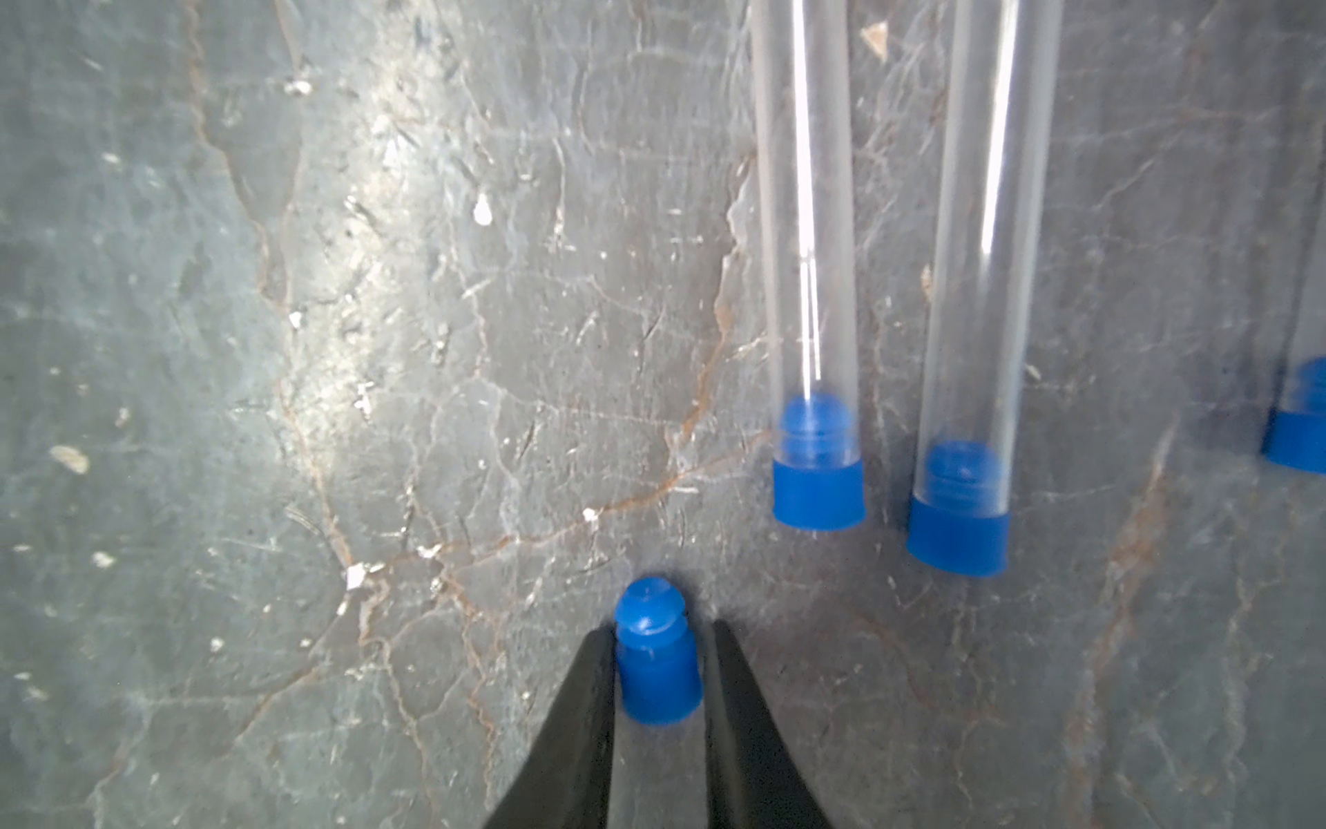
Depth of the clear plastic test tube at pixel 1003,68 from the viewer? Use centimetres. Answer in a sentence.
The photo places the clear plastic test tube at pixel 1003,68 at a depth of 8.5cm.
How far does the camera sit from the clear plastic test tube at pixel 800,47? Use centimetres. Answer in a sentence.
The clear plastic test tube at pixel 800,47 has a depth from the camera of 8.3cm.
